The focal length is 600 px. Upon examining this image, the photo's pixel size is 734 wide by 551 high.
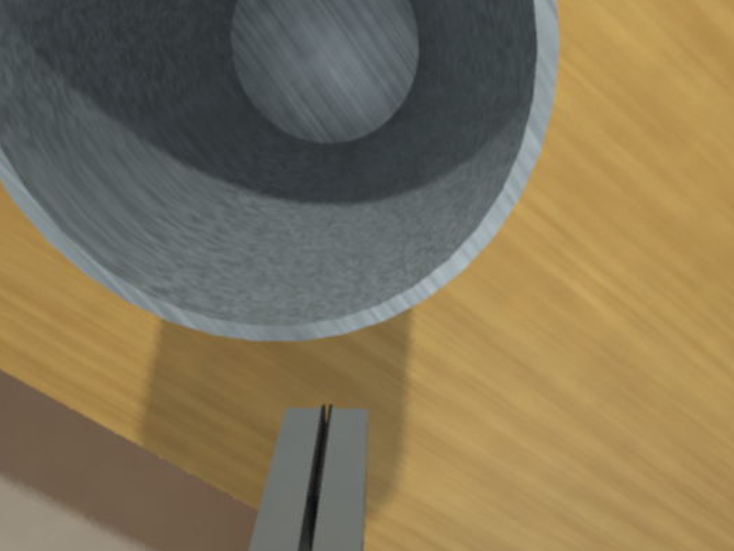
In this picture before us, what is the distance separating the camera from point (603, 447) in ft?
0.752

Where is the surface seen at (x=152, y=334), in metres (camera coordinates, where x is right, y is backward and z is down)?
(-0.076, -0.217, 0.021)

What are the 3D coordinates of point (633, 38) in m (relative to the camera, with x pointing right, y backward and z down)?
(0.078, -0.173, -0.069)

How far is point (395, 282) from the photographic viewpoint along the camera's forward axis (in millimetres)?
102

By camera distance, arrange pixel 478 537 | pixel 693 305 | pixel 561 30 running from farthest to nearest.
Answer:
pixel 478 537
pixel 693 305
pixel 561 30

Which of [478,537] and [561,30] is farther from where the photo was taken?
[478,537]

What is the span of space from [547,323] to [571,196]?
0.151ft

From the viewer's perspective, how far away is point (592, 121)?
182 mm

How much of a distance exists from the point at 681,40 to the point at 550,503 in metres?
0.177

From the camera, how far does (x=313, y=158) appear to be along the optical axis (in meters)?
0.172

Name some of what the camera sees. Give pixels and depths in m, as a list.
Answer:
- cup [258, 119]: 0.178 m

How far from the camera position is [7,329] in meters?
0.219

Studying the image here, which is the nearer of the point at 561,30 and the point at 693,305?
the point at 561,30

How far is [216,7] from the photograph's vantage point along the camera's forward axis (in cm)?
16.0

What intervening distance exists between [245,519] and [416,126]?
2.154ft

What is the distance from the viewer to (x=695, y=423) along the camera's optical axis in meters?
0.223

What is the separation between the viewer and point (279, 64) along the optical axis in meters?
0.176

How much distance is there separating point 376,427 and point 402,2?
0.486 ft
